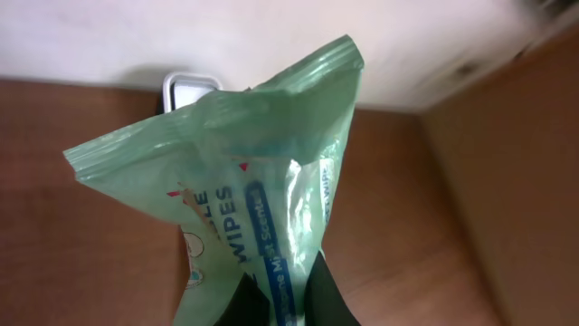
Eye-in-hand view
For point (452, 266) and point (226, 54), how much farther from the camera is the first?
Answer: 30.9 cm
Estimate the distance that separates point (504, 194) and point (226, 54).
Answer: 81.3 cm
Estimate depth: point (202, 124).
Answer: 10.0 cm
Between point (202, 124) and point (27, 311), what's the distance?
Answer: 37.5 cm
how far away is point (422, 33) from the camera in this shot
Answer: 55.4 cm
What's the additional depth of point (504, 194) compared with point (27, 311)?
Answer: 48.9 cm
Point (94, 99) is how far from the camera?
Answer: 43.2 cm
